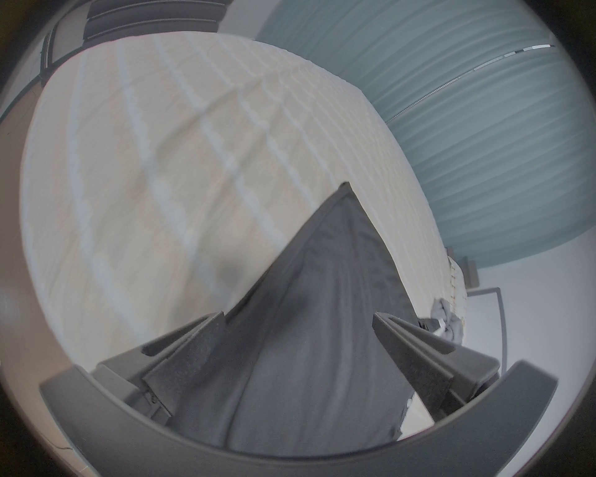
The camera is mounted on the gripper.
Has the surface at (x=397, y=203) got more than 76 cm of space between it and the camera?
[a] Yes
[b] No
b
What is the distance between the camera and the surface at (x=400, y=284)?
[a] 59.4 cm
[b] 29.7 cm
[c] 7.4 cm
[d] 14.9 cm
b
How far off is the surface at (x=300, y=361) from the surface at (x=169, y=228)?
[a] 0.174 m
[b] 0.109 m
a
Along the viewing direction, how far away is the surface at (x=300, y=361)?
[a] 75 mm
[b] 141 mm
b
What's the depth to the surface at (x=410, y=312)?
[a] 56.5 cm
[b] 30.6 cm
b
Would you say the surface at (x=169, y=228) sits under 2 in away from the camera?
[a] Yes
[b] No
b
